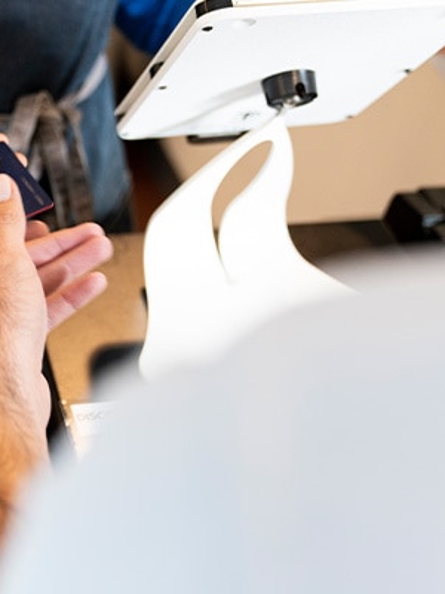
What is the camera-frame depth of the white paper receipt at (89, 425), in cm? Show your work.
Opposite edges: (84, 403), (84, 454)
Real size parallel to the image plane ≈ 3.9 cm
Size in the image = 454 - 403 = 51 px
Focal length ≈ 980 px
Distance from the camera = focal length * real size / size in the image = 980 * 3.9 / 51 = 74.9 cm
